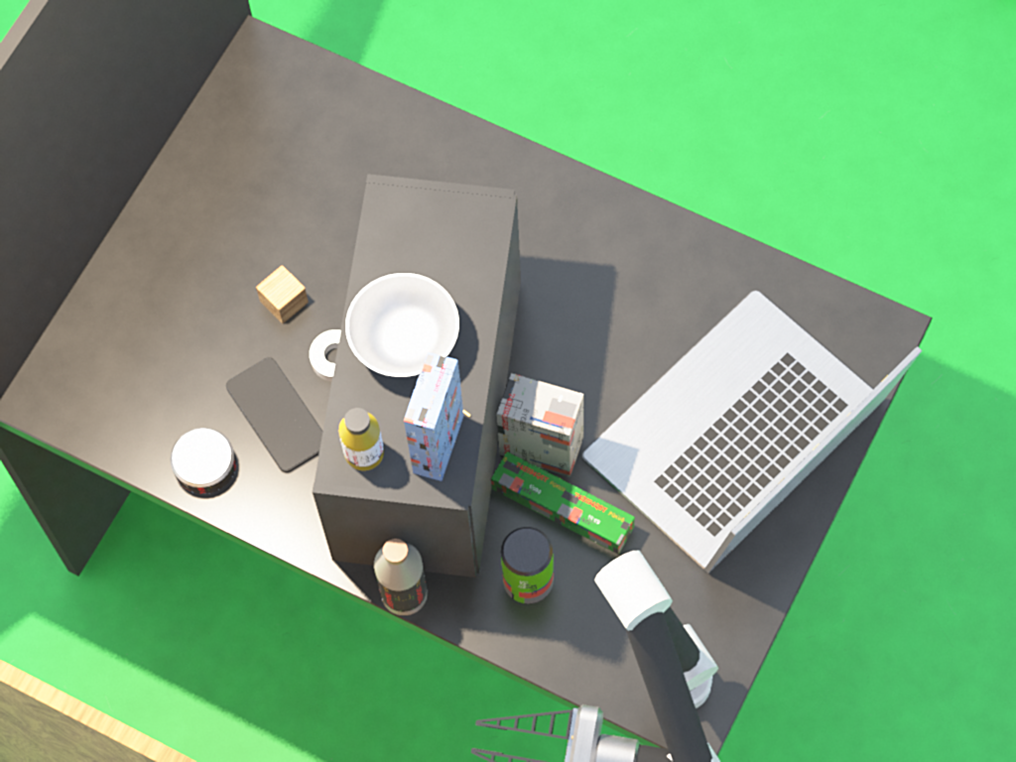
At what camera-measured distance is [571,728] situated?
8.853 ft

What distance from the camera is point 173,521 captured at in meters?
3.884

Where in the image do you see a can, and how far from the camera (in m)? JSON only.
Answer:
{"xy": [203, 460], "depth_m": 3.166}

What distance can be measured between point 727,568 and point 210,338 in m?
0.775

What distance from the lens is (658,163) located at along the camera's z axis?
4.120 m

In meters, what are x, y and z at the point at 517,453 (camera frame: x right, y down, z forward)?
(0.013, 0.097, 3.165)

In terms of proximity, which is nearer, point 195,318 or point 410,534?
point 410,534

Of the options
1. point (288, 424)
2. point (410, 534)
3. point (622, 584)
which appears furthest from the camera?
point (288, 424)

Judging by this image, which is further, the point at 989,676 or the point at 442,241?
the point at 989,676

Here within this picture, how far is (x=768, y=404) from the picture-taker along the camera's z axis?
320.2 cm

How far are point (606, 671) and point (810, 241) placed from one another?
1.217 m

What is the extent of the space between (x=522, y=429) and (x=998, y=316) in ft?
4.032

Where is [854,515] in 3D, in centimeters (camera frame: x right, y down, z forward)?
(56.2, 21.8, 385.8)

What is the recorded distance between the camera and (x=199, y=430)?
10.446 feet

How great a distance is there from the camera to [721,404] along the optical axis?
3.204 meters

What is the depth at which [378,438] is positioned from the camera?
2861mm

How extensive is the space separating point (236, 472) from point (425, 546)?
12.40 inches

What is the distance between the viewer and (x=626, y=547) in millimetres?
3141
